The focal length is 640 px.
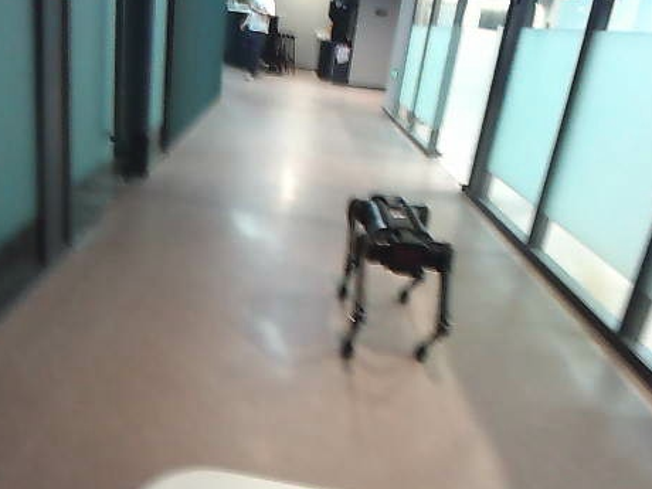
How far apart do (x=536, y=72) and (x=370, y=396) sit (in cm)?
291.5

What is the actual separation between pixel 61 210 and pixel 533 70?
3086 millimetres

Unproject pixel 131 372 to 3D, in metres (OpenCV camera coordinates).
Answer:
(-0.642, 0.420, 2.071)

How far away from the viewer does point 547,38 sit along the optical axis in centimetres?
418.2

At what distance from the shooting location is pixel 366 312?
2799mm

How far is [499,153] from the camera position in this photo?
4746 millimetres

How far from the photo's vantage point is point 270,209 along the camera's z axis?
13.410ft

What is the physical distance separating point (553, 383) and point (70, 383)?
5.600ft

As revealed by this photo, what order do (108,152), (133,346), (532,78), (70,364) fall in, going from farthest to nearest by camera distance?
(532,78) → (108,152) → (133,346) → (70,364)

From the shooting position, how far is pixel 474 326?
281.2cm

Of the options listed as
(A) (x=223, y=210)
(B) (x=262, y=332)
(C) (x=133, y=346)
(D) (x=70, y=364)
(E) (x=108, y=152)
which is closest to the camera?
(D) (x=70, y=364)

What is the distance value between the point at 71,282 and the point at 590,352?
219.7 centimetres

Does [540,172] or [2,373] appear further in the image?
[540,172]

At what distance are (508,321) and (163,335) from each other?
1537 mm

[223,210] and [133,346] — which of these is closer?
[133,346]

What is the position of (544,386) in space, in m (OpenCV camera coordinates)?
(0.802, 0.523, 2.399)

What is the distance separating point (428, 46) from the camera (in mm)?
6593

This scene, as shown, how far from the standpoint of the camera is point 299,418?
195.1cm

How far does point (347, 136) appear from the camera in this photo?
6612 millimetres

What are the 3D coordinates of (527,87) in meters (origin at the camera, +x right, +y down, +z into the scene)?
(1.327, -1.034, 4.413)

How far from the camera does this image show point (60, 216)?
9.302ft

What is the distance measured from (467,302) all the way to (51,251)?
1912 mm

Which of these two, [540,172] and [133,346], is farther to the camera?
[540,172]
